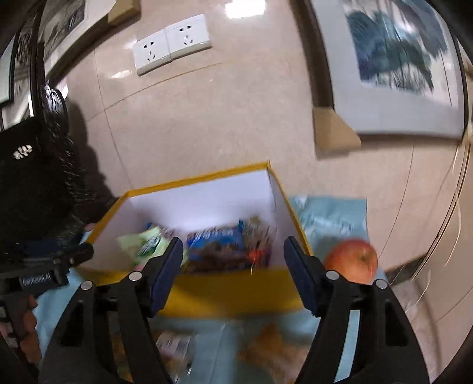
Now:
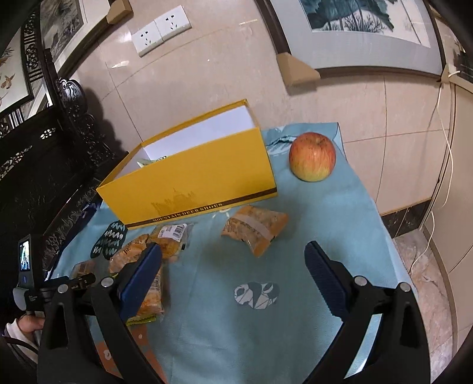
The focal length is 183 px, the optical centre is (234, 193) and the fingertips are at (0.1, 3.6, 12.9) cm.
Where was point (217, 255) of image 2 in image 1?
[231, 381]
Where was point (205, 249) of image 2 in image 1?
[215, 371]
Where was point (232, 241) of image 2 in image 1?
[249, 367]
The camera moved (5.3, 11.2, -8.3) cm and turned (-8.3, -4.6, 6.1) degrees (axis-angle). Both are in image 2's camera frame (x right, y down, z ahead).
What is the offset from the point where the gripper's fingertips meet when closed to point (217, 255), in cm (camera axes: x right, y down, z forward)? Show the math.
Match in image 1: (231, 381)
Lens distortion: too large to triangulate
Depth ≈ 23.7 cm
Right of the camera ≈ -2.3 cm
Down from the camera ≈ 8.5 cm
From the fingertips = (right, down, depth) − fingertips = (-2.3, 8.5, 23.7) − (0.1, 3.6, 12.9) = (-2.4, 4.9, 10.8) cm
Between the fingers? no
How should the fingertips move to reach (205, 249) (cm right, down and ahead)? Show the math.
Match in image 1: (215, 371)
Lens distortion: too large to triangulate
Depth ≈ 25.3 cm
Right of the camera ≈ -4.2 cm
Down from the camera ≈ 8.2 cm
From the fingertips = (right, down, depth) − fingertips = (-4.2, 8.2, 25.3) − (0.1, 3.6, 12.9) = (-4.3, 4.6, 12.4) cm
Between the fingers? no
